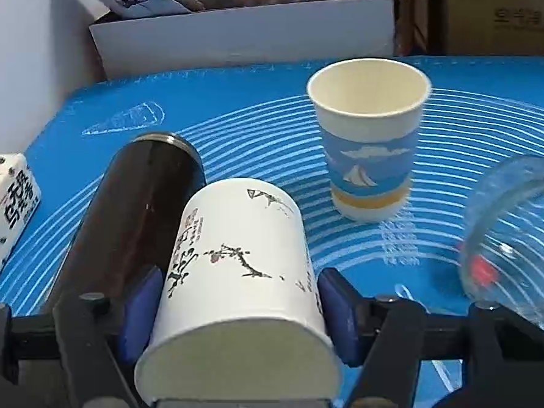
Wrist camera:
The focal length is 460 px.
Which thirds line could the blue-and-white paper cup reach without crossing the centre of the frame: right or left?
Right.
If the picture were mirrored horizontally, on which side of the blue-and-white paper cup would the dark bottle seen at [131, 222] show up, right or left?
Right.
